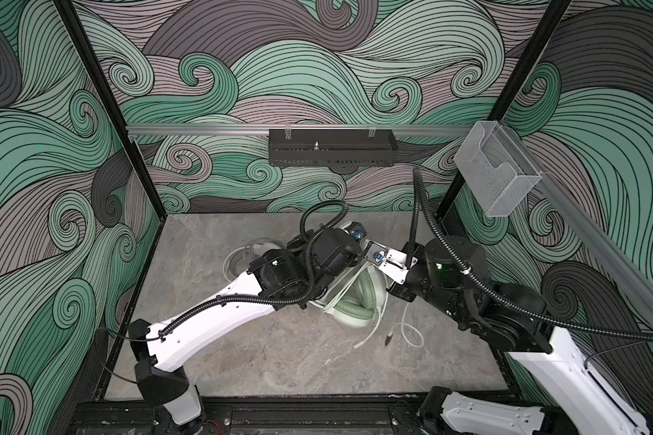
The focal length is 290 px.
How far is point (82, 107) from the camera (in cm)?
81.0
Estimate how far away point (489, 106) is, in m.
0.948
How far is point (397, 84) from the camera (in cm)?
89.5
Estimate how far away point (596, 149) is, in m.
0.657
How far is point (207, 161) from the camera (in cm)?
110.8
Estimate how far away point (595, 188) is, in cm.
65.4
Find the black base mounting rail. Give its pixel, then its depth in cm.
(229, 420), 74.5 cm
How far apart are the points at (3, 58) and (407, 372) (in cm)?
119.9
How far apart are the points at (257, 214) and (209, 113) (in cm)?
44.8
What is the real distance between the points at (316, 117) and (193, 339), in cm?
81.6
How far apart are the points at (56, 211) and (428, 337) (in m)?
1.083
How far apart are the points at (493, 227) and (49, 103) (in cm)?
131.7
